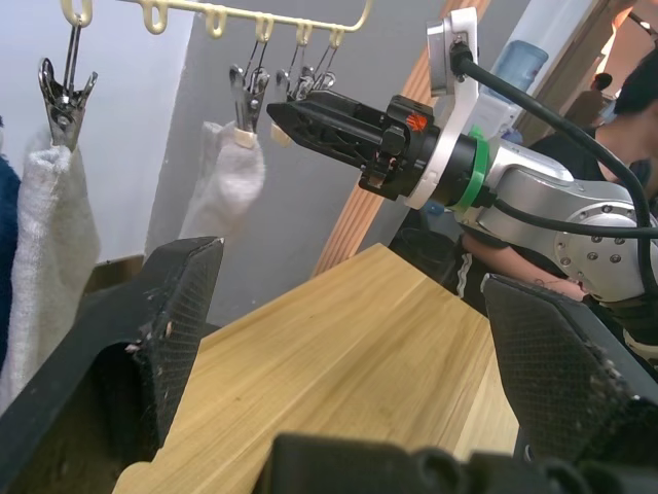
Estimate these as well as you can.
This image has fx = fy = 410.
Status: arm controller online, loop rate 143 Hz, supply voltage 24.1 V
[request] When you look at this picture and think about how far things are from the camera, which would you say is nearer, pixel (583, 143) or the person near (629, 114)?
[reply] Pixel (583, 143).
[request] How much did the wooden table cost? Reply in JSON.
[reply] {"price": null, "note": "can't tell from the photo"}
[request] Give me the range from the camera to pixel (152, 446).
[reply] 2.7 inches.
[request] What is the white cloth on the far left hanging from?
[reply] The white cloth is hanging under a metal clip on the pale yellow rack.
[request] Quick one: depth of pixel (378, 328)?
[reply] 19.3 inches.
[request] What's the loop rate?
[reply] The loop rate is 143 Hz.
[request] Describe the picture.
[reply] A robot arm with a black gripper reaches toward white cloth items clipped to a pale yellow hanging rack, above a light wooden table, with a person in dark clothing behind it.
